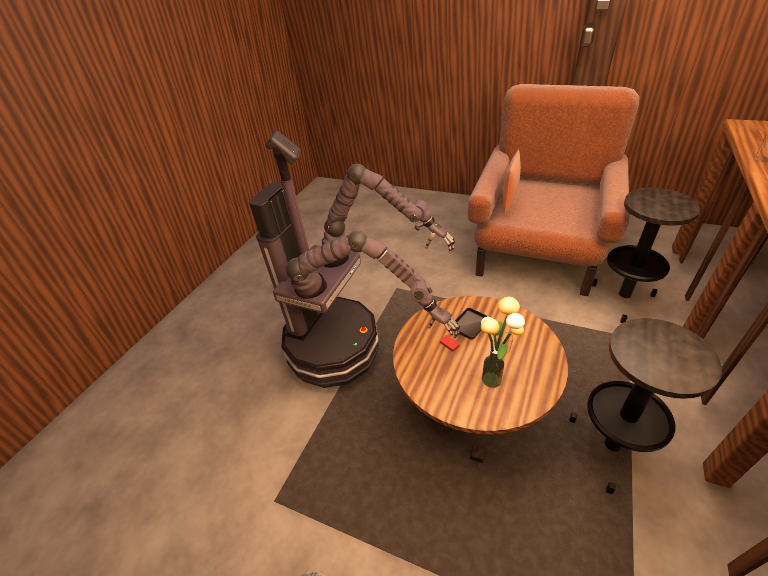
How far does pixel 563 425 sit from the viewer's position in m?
2.26

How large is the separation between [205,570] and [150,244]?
2.11 m

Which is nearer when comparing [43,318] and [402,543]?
[402,543]

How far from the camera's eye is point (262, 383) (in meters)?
2.66

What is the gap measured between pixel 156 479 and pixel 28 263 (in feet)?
4.54

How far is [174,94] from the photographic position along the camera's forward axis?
114.83 inches

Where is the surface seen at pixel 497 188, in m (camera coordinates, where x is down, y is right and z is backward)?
(-0.713, 0.813, -2.973)

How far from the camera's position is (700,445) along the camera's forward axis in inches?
83.71

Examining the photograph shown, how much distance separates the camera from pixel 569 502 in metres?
1.97

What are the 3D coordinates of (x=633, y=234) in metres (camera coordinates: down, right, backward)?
(-0.450, 2.100, -3.494)

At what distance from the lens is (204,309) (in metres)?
3.24

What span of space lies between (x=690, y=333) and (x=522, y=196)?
1.75 metres

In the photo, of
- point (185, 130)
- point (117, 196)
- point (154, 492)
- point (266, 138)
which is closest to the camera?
point (154, 492)

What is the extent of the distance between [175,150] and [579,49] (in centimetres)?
298.6

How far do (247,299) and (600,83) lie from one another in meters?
3.10

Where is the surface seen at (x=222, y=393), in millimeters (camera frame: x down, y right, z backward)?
(667, -1022, -2626)

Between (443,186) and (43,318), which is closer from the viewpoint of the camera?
(43,318)

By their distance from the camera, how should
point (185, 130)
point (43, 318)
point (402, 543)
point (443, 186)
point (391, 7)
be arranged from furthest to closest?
point (443, 186)
point (391, 7)
point (185, 130)
point (43, 318)
point (402, 543)

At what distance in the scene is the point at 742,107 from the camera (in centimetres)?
294.0

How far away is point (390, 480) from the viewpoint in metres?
2.12

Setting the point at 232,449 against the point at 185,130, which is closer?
the point at 232,449

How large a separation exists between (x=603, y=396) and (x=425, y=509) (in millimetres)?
1021

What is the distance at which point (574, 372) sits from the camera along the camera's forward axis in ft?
8.24
